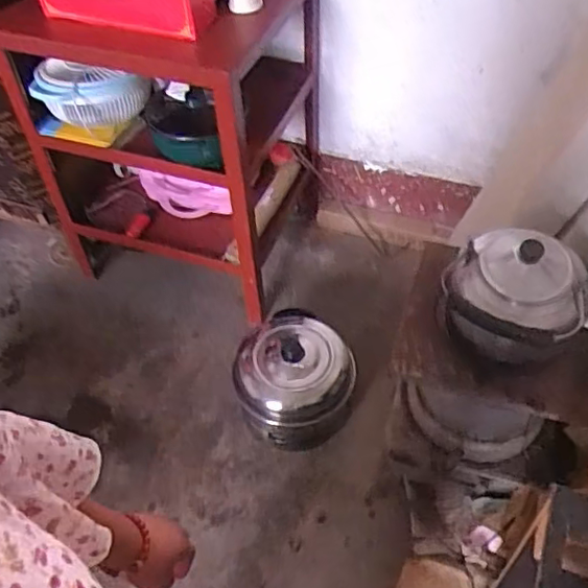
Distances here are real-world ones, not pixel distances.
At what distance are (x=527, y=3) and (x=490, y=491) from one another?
1.008 meters

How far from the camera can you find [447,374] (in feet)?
3.850

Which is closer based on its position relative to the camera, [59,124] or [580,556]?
[580,556]

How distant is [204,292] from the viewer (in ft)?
6.058

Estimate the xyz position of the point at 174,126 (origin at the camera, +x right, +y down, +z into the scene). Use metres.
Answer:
(-0.264, -0.370, 1.452)

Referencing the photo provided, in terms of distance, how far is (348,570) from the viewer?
1.407 metres

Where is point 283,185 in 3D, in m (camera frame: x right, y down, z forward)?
(-0.030, -0.312, 1.873)

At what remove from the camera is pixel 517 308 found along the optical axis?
1036mm

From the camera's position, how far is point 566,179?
1191mm

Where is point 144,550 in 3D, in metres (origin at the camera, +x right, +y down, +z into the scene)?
(-0.143, 0.246, 0.629)

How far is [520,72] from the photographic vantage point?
1.456 metres

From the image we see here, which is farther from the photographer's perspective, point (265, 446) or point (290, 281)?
point (290, 281)

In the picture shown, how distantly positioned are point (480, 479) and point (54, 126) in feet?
4.011

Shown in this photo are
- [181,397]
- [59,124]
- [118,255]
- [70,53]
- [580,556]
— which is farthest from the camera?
[118,255]

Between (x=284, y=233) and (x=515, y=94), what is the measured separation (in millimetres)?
779

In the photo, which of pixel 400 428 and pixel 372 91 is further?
pixel 372 91

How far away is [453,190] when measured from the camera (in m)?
1.748

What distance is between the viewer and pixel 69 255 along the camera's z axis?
76.36 inches

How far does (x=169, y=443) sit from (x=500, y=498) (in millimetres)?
800

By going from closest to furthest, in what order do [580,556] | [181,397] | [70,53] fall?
[580,556]
[70,53]
[181,397]

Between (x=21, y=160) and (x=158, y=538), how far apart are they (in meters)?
1.266

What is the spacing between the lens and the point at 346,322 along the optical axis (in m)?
1.719

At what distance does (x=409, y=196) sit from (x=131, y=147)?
76.6 centimetres
